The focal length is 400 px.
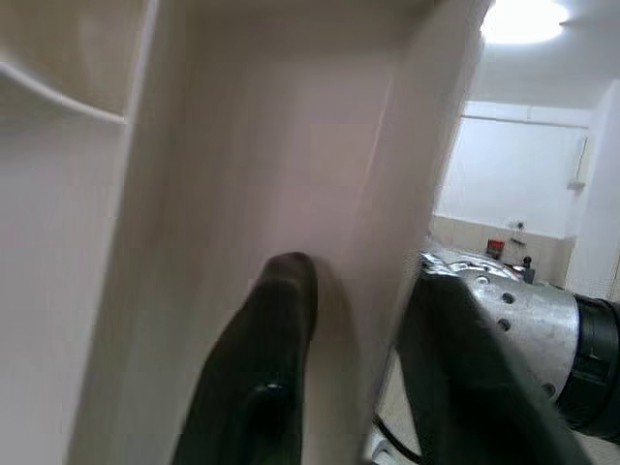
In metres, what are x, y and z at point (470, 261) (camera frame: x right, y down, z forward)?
(0.088, 0.016, 0.220)

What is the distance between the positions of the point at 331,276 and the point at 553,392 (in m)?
0.154

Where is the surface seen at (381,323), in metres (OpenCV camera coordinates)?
(0.014, 0.019, 0.081)

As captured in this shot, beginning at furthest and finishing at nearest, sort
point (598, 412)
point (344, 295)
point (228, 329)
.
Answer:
point (598, 412) → point (344, 295) → point (228, 329)

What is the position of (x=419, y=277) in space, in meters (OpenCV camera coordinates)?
(0.020, 0.008, 0.074)

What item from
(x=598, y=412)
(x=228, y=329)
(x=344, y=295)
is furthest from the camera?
(x=598, y=412)

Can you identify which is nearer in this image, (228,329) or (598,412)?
(228,329)

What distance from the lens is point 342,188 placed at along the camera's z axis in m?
0.106

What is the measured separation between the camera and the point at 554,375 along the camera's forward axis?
188 millimetres

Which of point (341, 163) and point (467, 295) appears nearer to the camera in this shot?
point (467, 295)

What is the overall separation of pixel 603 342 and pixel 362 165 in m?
0.165

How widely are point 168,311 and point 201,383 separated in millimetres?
51

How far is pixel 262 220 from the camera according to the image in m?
0.108

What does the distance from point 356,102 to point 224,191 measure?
4.3 cm

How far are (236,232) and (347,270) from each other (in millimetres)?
33

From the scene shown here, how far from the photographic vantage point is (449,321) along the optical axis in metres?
0.067

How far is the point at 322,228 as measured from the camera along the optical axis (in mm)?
105

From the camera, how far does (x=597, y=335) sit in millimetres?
188

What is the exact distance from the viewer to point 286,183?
10.7 cm

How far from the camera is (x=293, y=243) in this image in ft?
0.349

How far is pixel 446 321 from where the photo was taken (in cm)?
6.7
